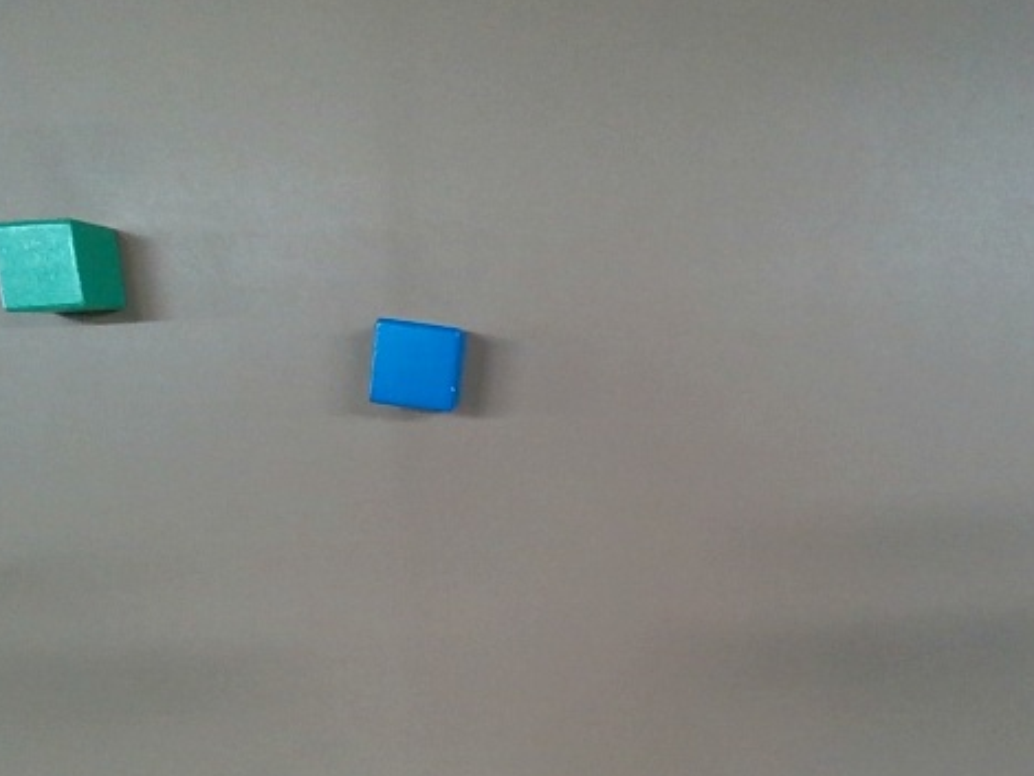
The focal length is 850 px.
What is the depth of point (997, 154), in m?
0.52
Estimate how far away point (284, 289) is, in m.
0.54
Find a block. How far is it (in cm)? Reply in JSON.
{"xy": [60, 262], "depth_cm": 48.9}
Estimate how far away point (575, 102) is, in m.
0.52
